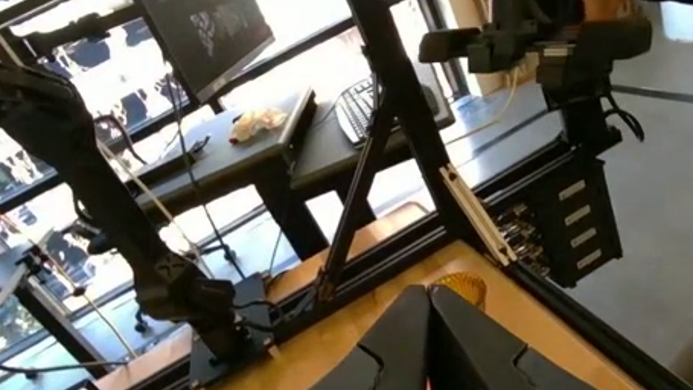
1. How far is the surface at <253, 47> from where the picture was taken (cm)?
129.9 centimetres
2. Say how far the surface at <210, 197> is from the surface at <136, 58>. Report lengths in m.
2.539 metres
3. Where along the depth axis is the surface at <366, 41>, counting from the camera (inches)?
23.0 inches
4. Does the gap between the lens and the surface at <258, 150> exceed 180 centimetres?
No
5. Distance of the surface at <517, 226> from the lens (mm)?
721 millimetres
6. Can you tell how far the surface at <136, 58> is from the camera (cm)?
319.3 centimetres
